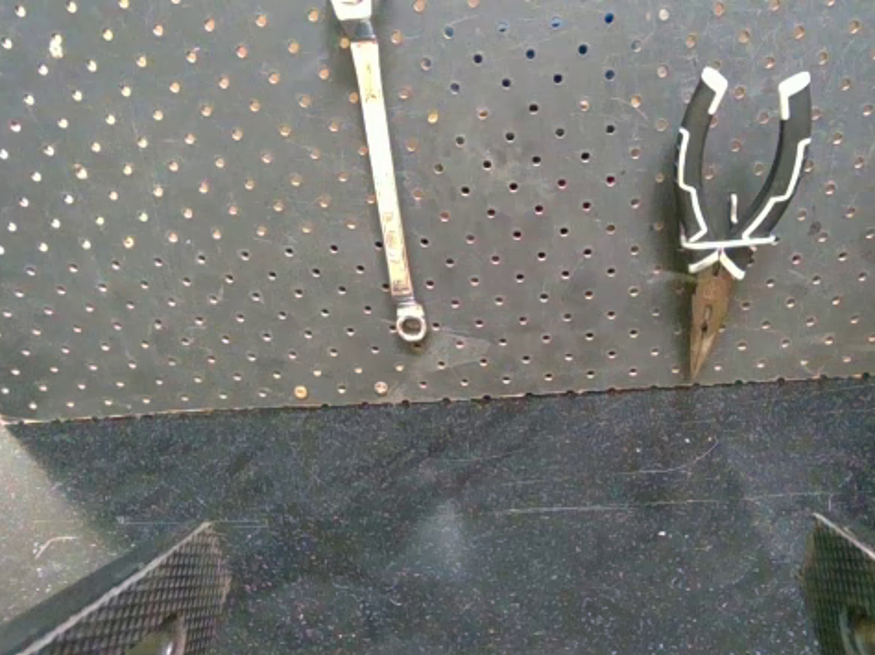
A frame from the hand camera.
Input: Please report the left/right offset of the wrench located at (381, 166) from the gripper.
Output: 77 millimetres to the left
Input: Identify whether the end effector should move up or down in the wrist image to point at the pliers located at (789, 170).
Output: up
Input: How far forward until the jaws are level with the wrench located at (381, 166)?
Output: 246 millimetres
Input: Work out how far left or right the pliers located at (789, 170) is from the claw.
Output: 121 millimetres to the right
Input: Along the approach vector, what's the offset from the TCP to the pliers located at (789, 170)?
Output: 218 millimetres
